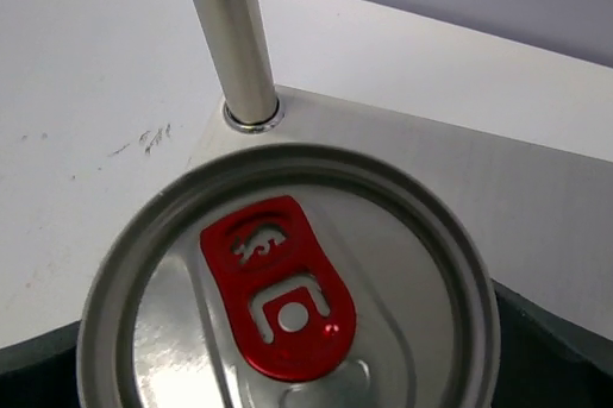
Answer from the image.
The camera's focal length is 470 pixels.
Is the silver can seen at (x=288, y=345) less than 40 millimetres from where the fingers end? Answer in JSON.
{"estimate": false}
